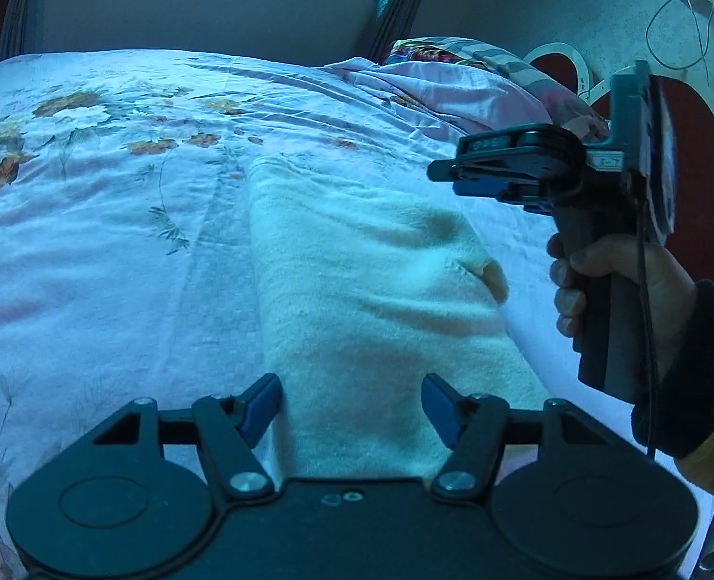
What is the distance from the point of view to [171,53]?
740 mm

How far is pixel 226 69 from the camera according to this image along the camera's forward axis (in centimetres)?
65.0

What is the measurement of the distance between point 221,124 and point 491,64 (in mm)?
811

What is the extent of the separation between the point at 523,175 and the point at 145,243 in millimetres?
262

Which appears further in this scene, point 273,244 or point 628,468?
point 273,244

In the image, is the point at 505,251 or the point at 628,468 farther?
the point at 505,251

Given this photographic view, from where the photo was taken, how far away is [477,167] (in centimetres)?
21.4

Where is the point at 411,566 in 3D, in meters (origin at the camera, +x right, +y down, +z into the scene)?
(0.008, 0.041, 0.040)

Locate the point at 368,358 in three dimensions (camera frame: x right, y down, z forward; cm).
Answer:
(0.6, 3.3, 16.9)

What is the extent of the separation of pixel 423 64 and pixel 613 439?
39.17 inches

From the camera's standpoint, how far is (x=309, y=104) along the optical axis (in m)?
0.600

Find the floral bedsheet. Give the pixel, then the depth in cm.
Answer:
(125,212), 23.7 cm

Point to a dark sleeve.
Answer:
(695, 379)

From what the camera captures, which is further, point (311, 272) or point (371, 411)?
point (311, 272)

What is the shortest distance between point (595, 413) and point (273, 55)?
1858 mm

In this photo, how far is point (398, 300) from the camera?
0.671 ft

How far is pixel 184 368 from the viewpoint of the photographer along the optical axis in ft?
0.554

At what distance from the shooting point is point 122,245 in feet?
0.697

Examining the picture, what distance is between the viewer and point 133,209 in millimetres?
243

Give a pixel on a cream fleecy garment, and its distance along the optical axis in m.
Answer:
(363, 283), 0.210 m
